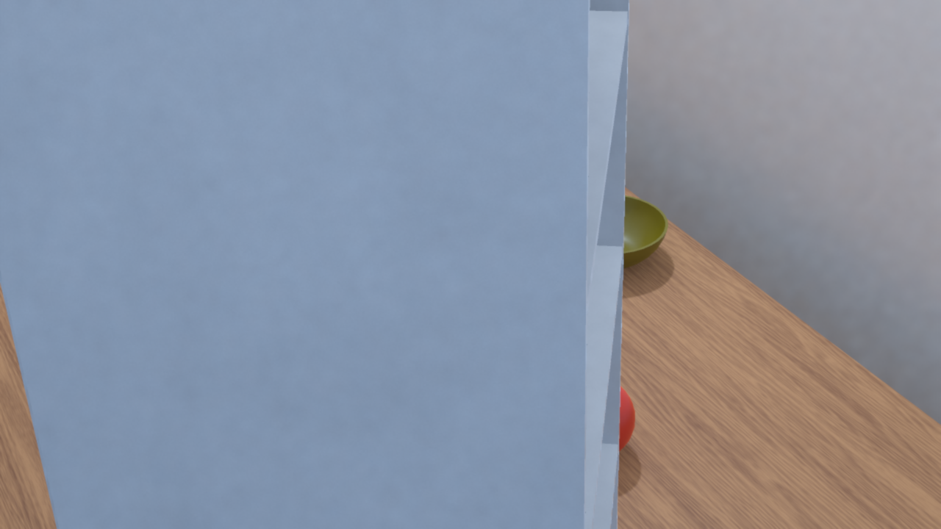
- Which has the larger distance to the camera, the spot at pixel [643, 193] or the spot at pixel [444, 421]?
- The spot at pixel [643, 193] is further.
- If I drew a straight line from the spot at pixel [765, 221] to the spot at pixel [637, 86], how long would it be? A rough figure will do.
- About 1 foot, straight-line.
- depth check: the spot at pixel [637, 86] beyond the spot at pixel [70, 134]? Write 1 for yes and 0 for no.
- 1
